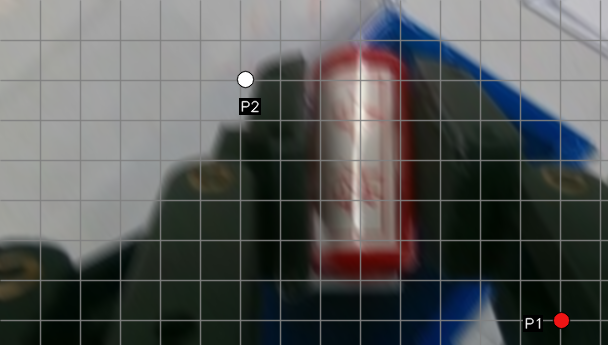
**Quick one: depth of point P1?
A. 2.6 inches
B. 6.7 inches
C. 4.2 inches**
A

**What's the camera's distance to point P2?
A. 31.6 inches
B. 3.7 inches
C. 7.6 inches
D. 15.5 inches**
C

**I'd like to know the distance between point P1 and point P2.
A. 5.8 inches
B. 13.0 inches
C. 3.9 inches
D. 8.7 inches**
A

